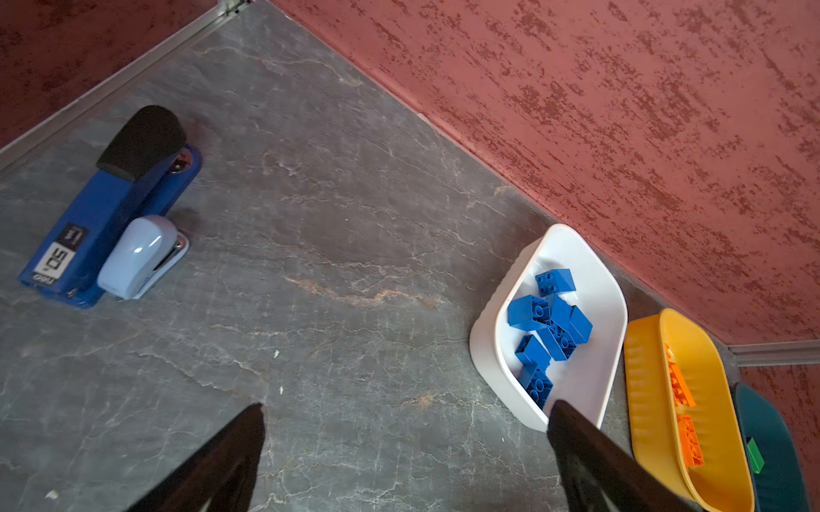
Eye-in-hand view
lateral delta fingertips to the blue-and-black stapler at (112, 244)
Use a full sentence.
To be in line with the blue-and-black stapler at (112, 244), the fingertips should slide 21.7 cm left.
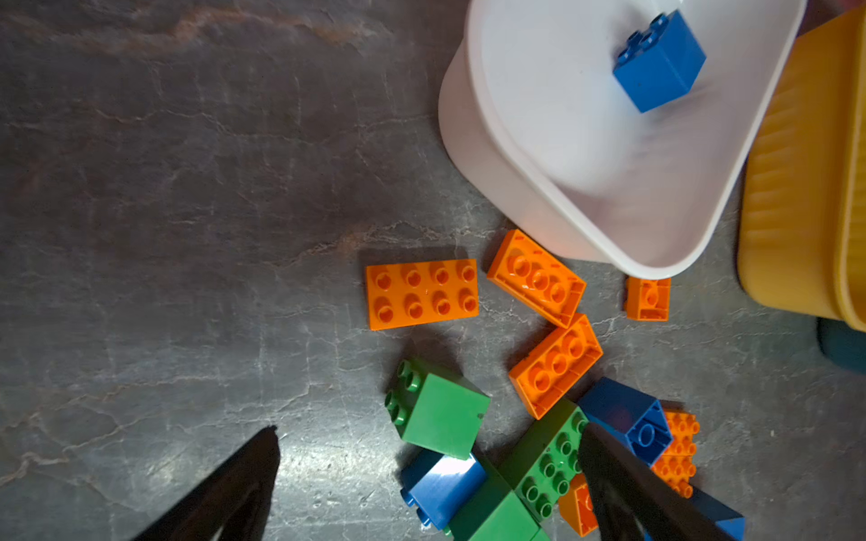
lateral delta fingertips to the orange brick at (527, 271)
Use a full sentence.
To be in line with the orange brick at (527, 271), the fingertips should slide 6.2 cm right.
